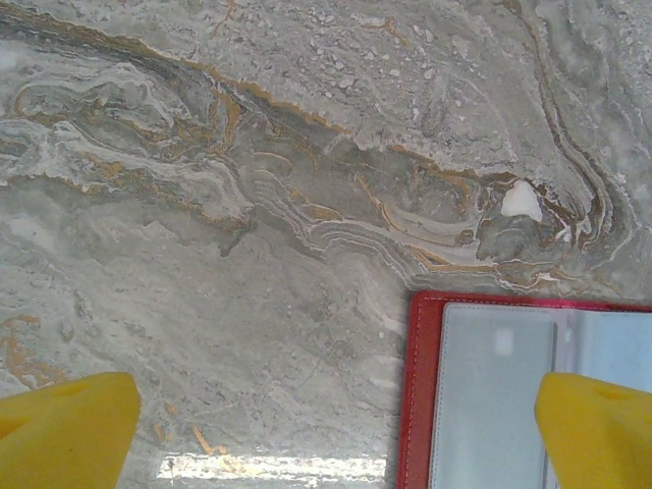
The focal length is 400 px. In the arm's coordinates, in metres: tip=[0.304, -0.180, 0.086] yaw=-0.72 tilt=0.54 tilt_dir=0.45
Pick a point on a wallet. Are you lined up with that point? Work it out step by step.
Wallet: pixel (481, 351)
Where the gripper would land: (296, 339)
Error right in the image ≈ 0.076 m
Error up in the image ≈ -0.006 m
Image right, in the arm's axes = (cos(yaw), sin(yaw)) = (cos(-0.72), sin(-0.72)) = (0.752, -0.659)
Image up, in the arm's axes = (-sin(yaw), cos(yaw)) = (0.659, 0.752)
Move = error right × image right + error up × image up = 0.076 × (0.752, -0.659) + (-0.006) × (0.659, 0.752) = (0.053, -0.055) m
New position = tip + move = (0.304, -0.180) + (0.053, -0.055) = (0.357, -0.235) m
Distance to move = √(0.053² + (-0.055)²) = 0.076 m
Lined up (within 0.02 m)? 0.076 ≥ 0.02, so no
